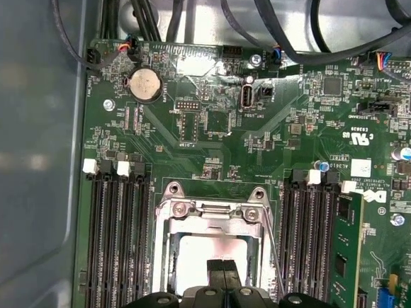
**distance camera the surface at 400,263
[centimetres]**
18.4 centimetres.

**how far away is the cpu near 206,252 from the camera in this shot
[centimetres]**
17.6 centimetres.

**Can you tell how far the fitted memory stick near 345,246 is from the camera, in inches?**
6.4 inches.

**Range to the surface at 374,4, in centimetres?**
19.9 centimetres.

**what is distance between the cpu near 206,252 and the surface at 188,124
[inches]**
3.3 inches.

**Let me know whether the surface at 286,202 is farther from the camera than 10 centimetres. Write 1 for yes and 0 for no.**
1

